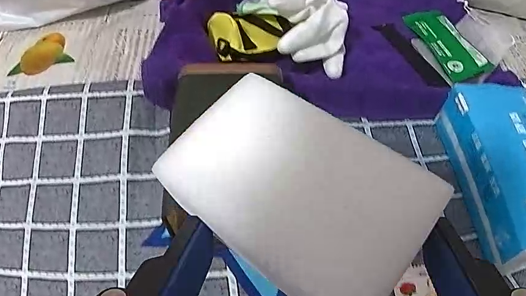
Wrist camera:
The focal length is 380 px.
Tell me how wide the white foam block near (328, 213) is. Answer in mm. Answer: 51 mm
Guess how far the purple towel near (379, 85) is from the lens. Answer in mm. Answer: 317 mm
